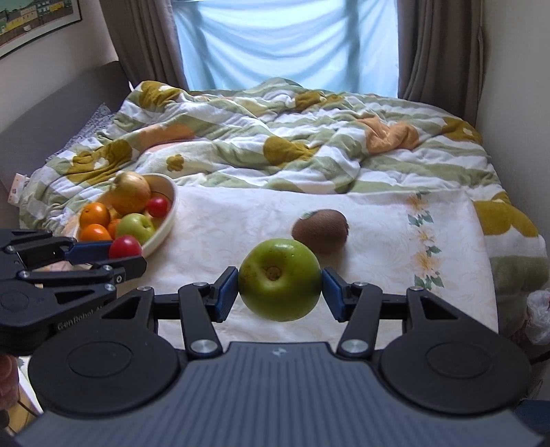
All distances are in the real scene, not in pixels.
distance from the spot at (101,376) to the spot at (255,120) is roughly 92.3 centimetres
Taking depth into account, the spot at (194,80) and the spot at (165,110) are 67.8 centimetres apart.
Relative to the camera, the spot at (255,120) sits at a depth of 88.5 centimetres.
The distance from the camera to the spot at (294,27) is 114.7 centimetres.
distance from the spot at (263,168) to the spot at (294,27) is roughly 98.4 centimetres
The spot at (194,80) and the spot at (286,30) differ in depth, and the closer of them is the spot at (286,30).
